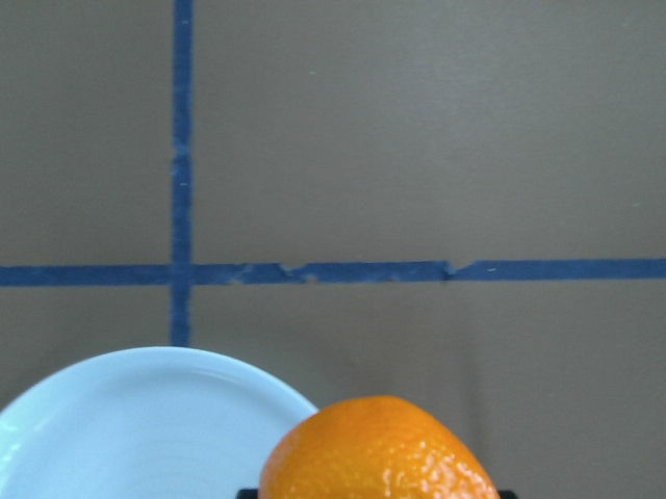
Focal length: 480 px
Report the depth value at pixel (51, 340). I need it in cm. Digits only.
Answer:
22.7
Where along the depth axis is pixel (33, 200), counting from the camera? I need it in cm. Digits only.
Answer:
23.6
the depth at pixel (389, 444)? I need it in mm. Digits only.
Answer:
139
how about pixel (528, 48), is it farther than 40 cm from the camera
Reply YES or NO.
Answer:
NO.
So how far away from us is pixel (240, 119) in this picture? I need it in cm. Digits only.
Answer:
24.2
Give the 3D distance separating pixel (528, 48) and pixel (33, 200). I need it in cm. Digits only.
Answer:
26.0
